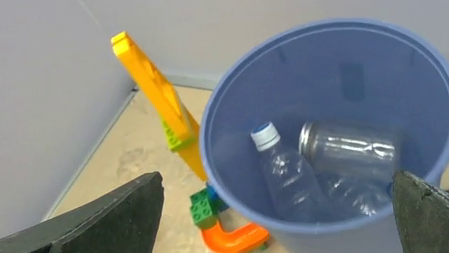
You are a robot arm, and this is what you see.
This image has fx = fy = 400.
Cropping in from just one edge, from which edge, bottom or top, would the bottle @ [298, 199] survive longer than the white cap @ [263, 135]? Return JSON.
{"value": "top"}
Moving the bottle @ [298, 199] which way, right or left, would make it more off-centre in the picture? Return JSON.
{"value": "right"}
